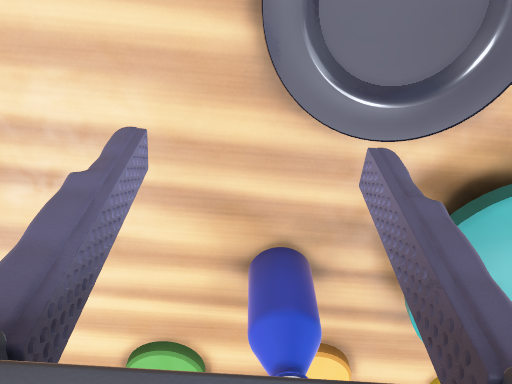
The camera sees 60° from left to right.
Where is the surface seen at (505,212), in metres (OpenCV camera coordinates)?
(0.166, 0.014, 0.295)

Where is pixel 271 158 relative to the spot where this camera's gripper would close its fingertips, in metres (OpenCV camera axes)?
(0.011, -0.011, 0.152)

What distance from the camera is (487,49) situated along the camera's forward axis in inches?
10.63

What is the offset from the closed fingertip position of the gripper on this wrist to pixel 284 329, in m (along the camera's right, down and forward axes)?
(0.018, 0.102, 0.121)

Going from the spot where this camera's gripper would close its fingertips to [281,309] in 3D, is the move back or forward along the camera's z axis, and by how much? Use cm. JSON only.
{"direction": "forward", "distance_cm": 12.9}

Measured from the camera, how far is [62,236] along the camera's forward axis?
0.331ft

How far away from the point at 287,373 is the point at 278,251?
104 mm

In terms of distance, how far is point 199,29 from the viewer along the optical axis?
0.903 feet

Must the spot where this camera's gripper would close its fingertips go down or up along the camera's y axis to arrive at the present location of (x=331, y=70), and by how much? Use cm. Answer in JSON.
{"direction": "up", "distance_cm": 6.3}

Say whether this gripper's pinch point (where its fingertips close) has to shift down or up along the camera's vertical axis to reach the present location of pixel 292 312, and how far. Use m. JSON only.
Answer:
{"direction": "down", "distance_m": 0.093}

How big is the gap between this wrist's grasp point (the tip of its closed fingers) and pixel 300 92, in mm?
126

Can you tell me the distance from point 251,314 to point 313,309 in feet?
0.143

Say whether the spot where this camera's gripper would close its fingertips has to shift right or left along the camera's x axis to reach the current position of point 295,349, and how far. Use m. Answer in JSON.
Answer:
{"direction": "right", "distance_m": 0.025}

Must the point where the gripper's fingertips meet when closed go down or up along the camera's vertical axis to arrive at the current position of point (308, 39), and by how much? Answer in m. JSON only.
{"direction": "up", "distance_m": 0.079}

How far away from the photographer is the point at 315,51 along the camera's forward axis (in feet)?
0.887

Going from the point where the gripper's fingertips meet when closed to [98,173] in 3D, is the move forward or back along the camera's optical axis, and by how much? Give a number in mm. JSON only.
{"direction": "back", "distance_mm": 41}

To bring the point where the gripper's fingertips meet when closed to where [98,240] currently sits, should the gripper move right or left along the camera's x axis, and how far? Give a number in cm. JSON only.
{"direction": "left", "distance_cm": 4.0}

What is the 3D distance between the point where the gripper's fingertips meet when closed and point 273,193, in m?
0.168

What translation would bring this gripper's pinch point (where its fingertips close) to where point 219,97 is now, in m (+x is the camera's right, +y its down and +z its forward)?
(-0.025, -0.050, 0.129)

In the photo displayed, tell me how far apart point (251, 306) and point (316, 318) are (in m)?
0.047
